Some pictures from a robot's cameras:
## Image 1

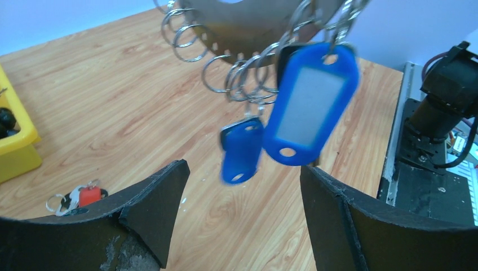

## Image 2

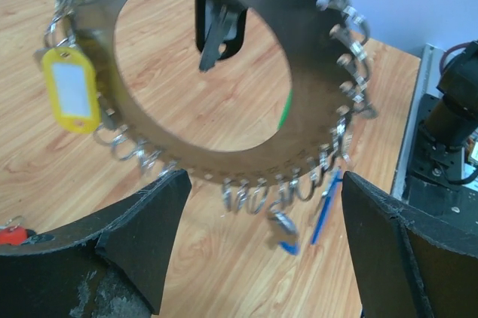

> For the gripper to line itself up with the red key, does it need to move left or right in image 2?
left
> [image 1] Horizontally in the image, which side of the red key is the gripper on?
right
